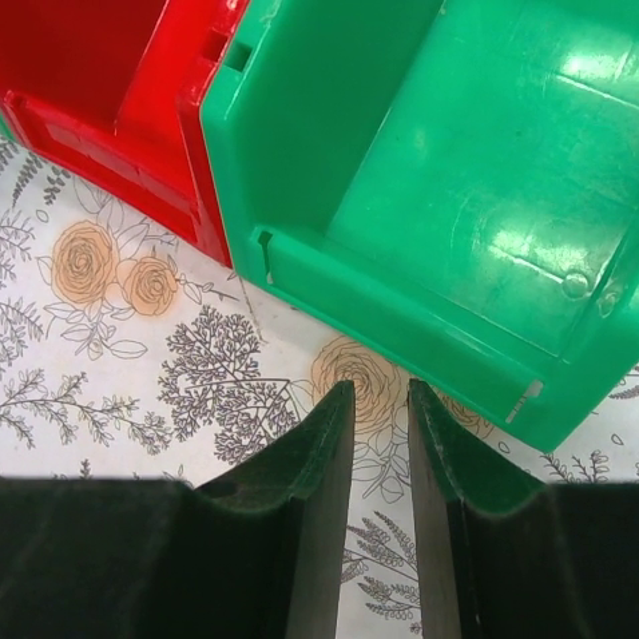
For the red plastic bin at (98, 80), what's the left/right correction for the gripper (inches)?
4.8 inches to the left
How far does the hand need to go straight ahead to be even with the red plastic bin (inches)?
About 5.5 inches
